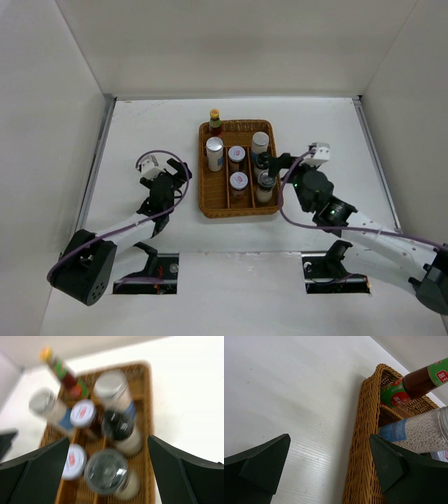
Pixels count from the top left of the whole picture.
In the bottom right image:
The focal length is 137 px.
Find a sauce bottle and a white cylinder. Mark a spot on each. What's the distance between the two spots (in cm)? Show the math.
Sauce bottle: at (420, 381), depth ~ 24.2 cm
White cylinder: at (423, 430), depth ~ 18.6 cm
Gap across the image ~ 9.0 cm
Depth gap = 24.2 - 18.6 = 5.6 cm
Straight-line distance = sqrt(gap across the image**2 + depth gap**2) = sqrt(9.0**2 + 5.6**2) = 10.6 cm
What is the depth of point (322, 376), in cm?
28.5
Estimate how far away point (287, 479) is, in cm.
19.2
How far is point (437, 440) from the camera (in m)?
0.17
